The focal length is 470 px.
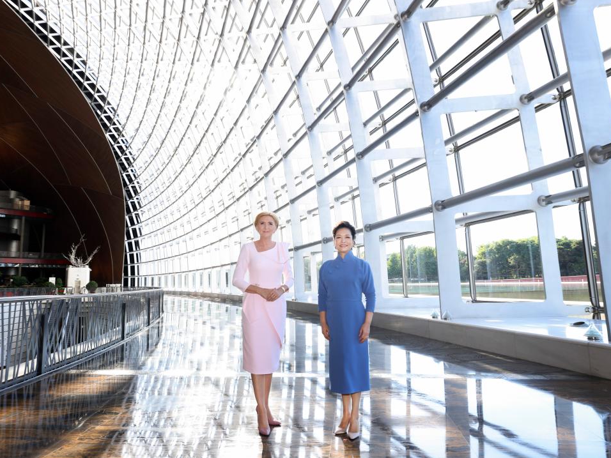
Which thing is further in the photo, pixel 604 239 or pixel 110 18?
pixel 110 18

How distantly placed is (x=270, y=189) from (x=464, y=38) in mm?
15086

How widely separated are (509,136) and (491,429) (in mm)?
11166

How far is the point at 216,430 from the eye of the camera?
4.03 m

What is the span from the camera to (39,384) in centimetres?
616

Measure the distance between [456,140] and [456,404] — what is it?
10.9m

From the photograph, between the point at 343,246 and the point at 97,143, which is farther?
the point at 97,143

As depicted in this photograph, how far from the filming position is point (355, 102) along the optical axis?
1490cm

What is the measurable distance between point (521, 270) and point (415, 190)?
249 inches

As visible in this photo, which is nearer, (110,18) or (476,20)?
(476,20)

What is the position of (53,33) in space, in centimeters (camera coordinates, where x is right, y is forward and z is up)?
(-2110, 3983, 1637)

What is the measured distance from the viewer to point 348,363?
3.93 metres

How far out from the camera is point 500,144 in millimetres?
13730

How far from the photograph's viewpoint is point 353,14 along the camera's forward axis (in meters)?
18.0

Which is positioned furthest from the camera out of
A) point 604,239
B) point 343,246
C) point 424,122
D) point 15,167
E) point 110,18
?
point 15,167

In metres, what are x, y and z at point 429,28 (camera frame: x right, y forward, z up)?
(4.11, 15.61, 6.66)

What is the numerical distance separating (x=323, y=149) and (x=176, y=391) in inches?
746

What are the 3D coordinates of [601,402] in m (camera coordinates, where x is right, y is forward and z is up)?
(2.95, 4.67, -1.74)

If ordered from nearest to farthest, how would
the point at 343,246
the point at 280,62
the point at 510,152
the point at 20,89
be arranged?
the point at 343,246 < the point at 510,152 < the point at 280,62 < the point at 20,89

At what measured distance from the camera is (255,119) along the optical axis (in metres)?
24.5

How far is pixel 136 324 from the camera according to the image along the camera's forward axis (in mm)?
12716

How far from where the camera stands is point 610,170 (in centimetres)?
612

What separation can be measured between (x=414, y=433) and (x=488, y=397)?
5.12 ft
